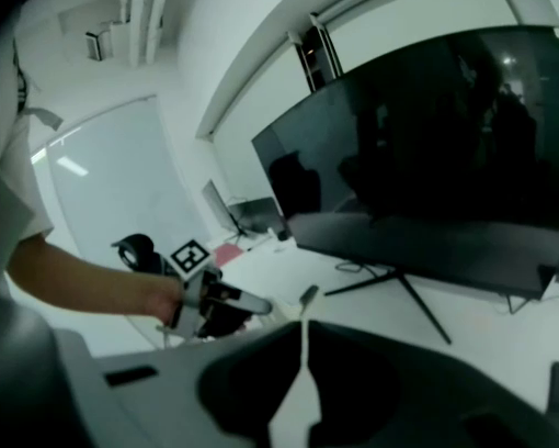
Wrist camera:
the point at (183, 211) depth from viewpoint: 1.58 m
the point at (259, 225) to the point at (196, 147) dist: 1.16 m
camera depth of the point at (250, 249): 0.98 m
